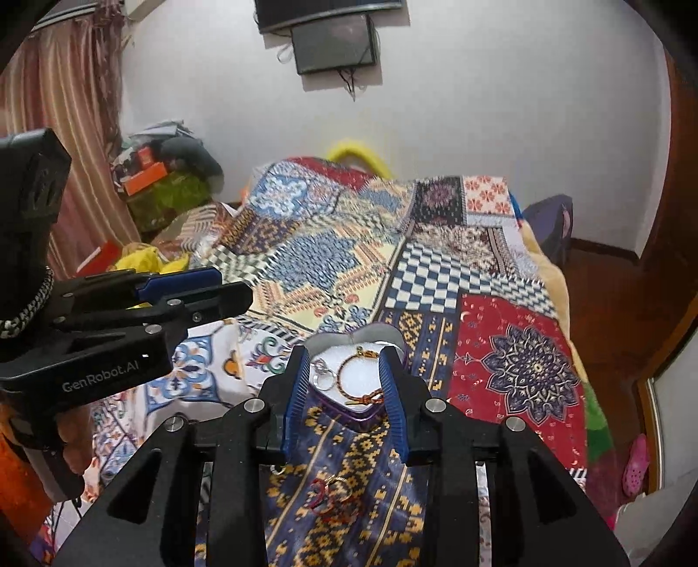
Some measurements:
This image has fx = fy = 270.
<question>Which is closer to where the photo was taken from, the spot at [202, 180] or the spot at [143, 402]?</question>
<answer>spot at [143, 402]</answer>
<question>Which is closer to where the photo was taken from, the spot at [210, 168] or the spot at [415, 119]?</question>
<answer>spot at [415, 119]</answer>
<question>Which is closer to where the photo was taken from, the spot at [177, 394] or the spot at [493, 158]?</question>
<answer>spot at [177, 394]</answer>
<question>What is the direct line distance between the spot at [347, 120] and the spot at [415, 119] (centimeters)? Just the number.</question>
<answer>35.2</answer>
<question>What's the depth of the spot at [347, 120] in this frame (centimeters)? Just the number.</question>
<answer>120.1</answer>
